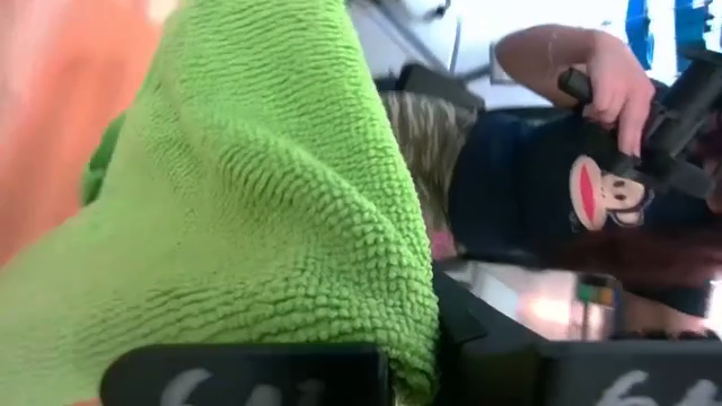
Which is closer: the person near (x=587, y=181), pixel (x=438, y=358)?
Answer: pixel (x=438, y=358)
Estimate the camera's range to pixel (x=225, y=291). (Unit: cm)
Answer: 7.0 centimetres
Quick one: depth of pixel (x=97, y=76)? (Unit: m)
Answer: 0.250 metres
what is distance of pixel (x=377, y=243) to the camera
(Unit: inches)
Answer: 2.9 inches
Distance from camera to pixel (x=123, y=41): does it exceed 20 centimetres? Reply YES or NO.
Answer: YES
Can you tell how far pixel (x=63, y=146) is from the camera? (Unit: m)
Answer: 0.237 metres
